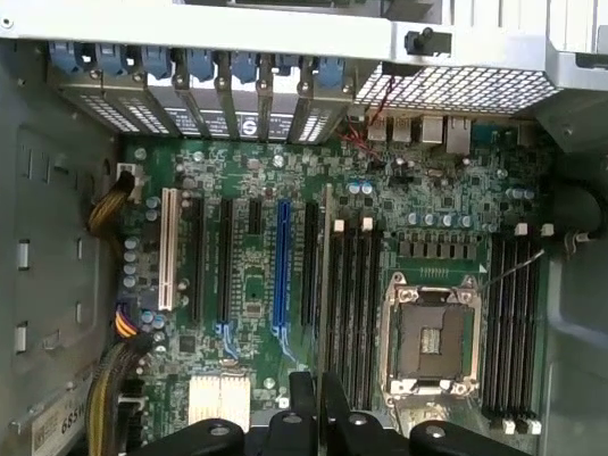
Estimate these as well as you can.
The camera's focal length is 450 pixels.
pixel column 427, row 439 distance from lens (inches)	4
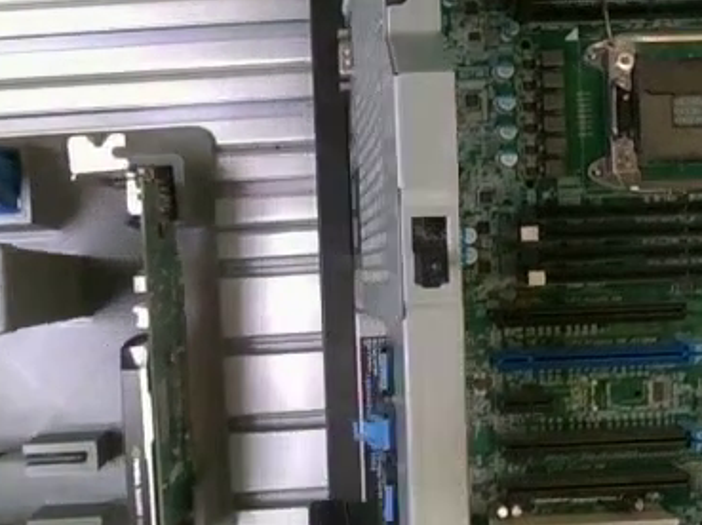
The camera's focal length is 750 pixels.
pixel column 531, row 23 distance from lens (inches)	15
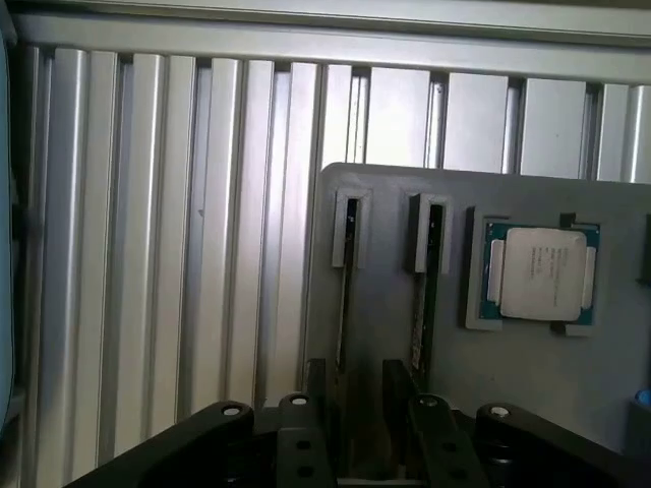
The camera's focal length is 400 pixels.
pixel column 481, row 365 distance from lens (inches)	8
